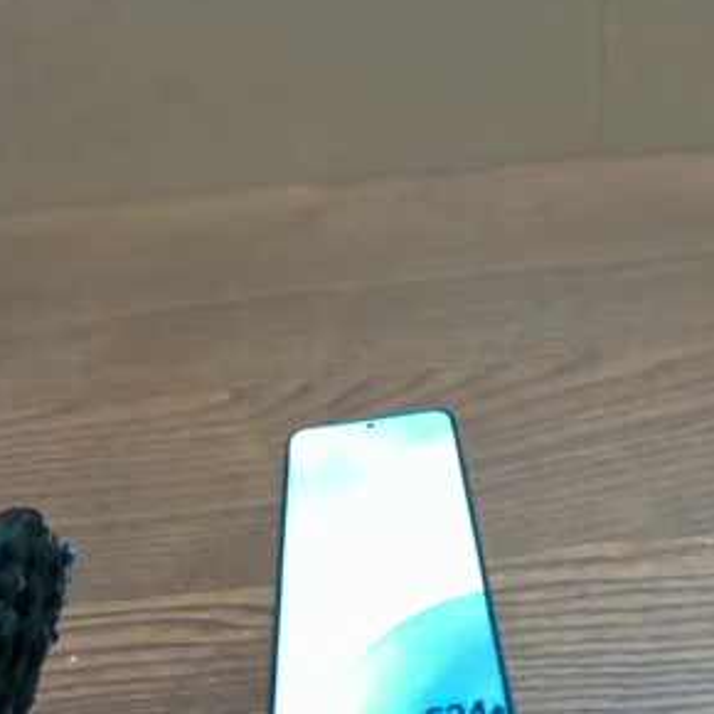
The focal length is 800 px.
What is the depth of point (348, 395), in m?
0.396
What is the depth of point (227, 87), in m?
0.590
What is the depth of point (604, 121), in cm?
62.3
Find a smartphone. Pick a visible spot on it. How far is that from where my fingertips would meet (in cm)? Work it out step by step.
Where the fingertips would meet: at (439, 556), depth ≈ 9.5 cm
Smartphone: at (387, 638), depth ≈ 26.7 cm
Forward = object depth − fingertip depth = 26.7 − 9.5 = 17.2 cm
Right of the fingertips ≈ -1.9 cm
Down from the fingertips ≈ 8.9 cm
Total distance = √(forward² + right² + down²) = √(17.2² + (-1.9)² + 8.9²) = 19.5 cm
